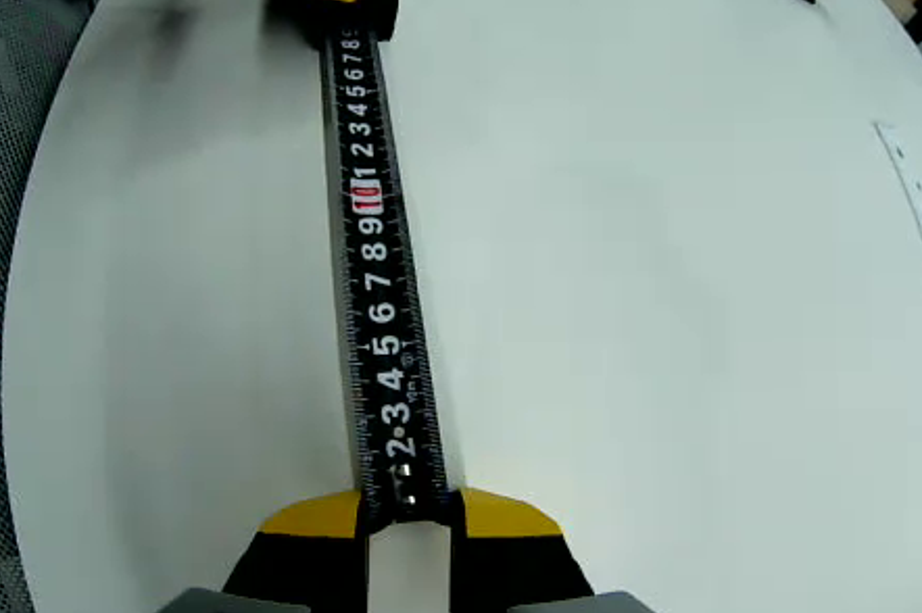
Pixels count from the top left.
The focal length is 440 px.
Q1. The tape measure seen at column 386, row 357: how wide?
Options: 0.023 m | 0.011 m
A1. 0.023 m

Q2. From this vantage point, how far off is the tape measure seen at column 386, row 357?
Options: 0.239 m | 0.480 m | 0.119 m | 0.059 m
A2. 0.119 m

